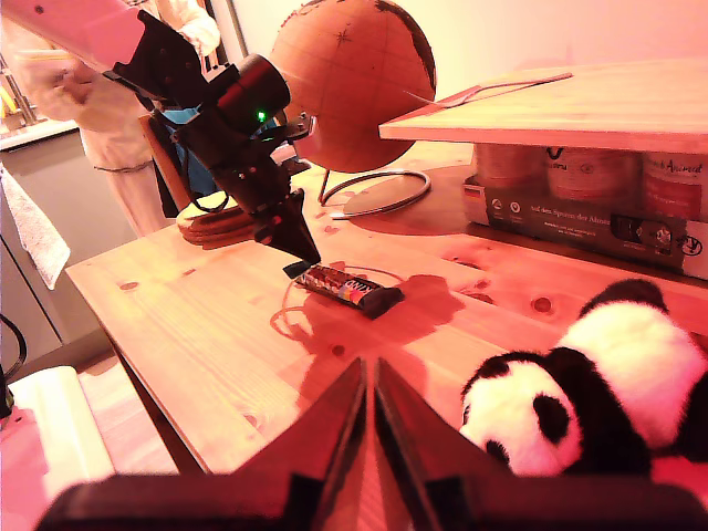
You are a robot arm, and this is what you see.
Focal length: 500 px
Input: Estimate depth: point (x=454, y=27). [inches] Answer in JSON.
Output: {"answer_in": 38}
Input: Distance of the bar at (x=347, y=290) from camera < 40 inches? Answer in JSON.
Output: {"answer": true}
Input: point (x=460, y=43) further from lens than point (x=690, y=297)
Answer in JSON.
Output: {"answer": true}
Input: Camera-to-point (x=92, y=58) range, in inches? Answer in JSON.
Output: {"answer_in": 17}
